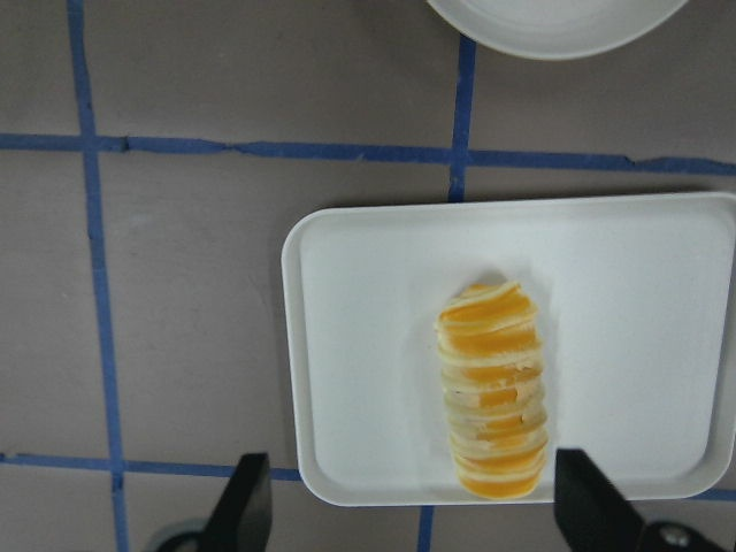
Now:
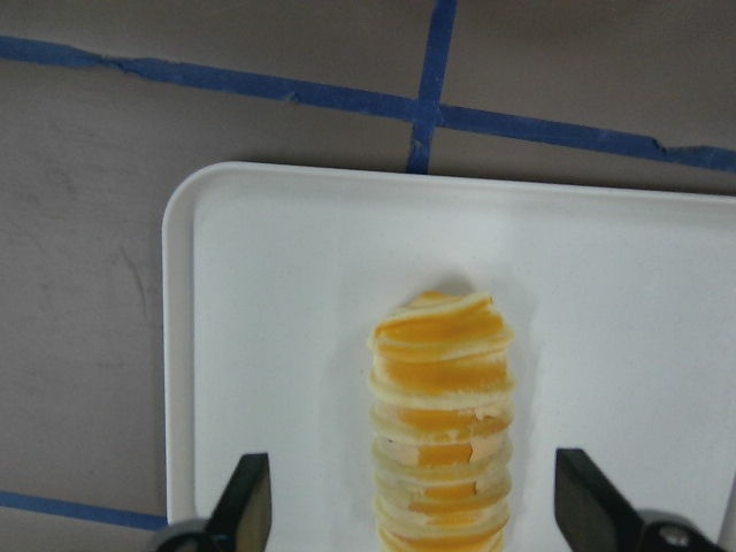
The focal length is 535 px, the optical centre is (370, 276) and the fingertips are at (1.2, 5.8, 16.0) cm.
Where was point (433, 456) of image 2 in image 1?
[490, 399]
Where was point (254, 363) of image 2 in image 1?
[350, 349]
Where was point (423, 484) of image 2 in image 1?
[485, 420]
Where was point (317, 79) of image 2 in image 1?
[379, 143]
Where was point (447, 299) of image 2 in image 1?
[489, 289]
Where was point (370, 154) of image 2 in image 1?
[421, 191]
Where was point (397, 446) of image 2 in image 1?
[463, 395]
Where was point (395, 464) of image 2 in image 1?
[463, 407]
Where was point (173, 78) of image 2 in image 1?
[277, 154]
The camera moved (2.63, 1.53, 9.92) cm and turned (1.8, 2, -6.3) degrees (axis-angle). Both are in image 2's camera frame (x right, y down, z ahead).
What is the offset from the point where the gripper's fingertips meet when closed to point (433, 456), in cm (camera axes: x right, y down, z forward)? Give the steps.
Same point in image 1: (490, 399)
Lens distortion: small
With the camera's turn undone = (490, 399) rotated by (-1.8, -2, 6.3) degrees = (456, 427)
Disparity in y = 427 - 456 = -29 px
Pixels from centre = 427 - 276 = 151 px
Depth = (focal length × move down - pixels from centre × move ahead) / disparity = (535 × 1.53 - 151 × 9.92) / (-29) = (818.55 - 1497.92) / (-29) = -679.37 / (-29) = 23.4 cm
Right of the camera = (x - centre x) × depth / focal length = (433 - 370) × 23.4 / 535 = 2.8 cm
Down from the camera = (y - centre y) × depth / focal length = (456 - 276) × 23.4 / 535 = 7.9 cm
Offset = (right, down, depth) - fingertips = (2.8, 7.9, 23.4) - (1.2, 5.8, 16.0) = (1.6, 2.1, 7.4) cm
Is that point where the fingertips would close? no
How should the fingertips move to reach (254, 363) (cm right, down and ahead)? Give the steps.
Same point in image 1: (350, 349)
Lens distortion: small
With the camera's turn undone = (350, 349) rotated by (-1.8, -2, 6.3) degrees = (322, 363)
Disparity in x = 322 - 254 = 68 px
Pixels from centre = 322 - 370 = -48 px
Depth = (focal length × move right - pixels from centre × move ahead) / disparity = (535 × 2.63 - (-48) × 9.92) / 68 = (1407.05 - (-476.16)) / 68 = 1883.21 / 68 = 27.7 cm
Right of the camera = (x - centre x) × depth / focal length = (254 - 370) × 27.7 / 535 = -6.0 cm
Down from the camera = (y - centre y) × depth / focal length = (363 - 276) × 27.7 / 535 = 4.5 cm
Offset = (right, down, depth) - fingertips = (-6.0, 4.5, 27.7) - (1.2, 5.8, 16.0) = (-7.2, -1.3, 11.7) cm
Is that point where the fingertips would close? no
